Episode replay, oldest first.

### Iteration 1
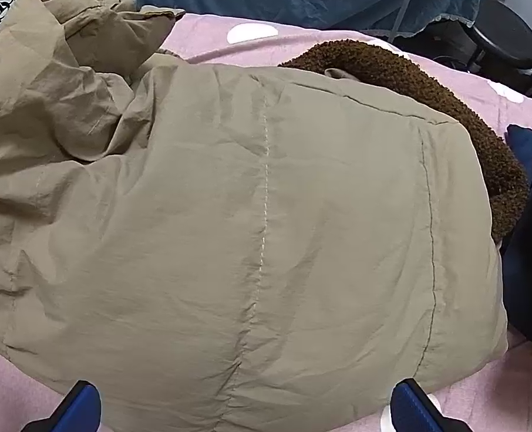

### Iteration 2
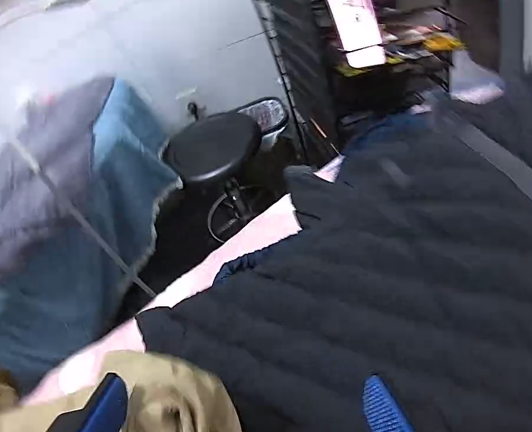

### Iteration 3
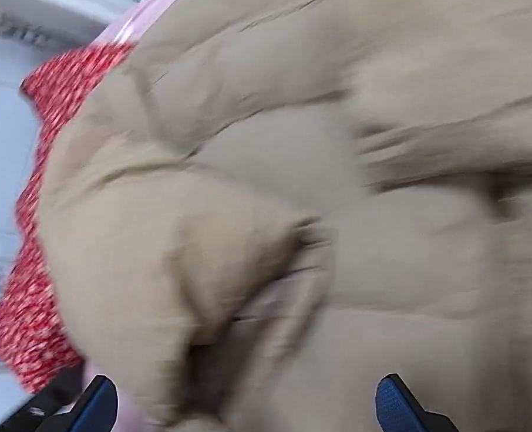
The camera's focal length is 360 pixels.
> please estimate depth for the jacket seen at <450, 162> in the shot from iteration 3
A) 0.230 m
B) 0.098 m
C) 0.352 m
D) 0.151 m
D
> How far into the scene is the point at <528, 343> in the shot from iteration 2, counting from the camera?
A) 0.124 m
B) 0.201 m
A
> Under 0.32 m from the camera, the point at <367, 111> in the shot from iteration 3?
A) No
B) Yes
B
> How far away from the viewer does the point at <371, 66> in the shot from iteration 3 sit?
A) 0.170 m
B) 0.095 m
A
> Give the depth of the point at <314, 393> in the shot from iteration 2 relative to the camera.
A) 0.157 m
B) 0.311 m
A
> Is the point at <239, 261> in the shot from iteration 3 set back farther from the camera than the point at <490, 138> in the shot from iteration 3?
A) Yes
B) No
A
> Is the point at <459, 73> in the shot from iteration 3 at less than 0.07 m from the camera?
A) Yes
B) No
B
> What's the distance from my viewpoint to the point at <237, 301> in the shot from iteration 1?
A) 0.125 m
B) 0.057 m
A
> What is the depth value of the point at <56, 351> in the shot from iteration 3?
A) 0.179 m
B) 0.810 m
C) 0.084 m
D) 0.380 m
D
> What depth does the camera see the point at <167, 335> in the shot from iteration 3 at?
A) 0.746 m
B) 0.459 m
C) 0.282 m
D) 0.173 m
D
